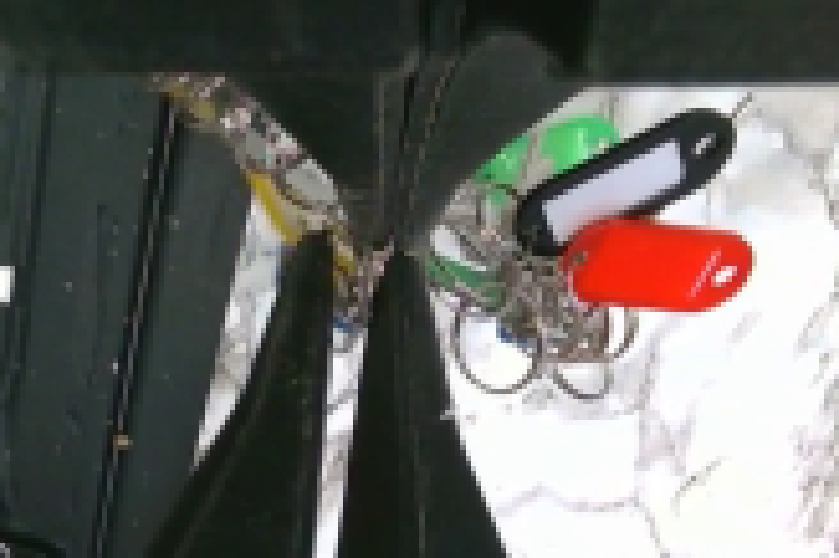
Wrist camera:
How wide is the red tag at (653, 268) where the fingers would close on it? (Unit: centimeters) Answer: 1.9
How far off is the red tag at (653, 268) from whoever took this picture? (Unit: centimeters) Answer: 18.3
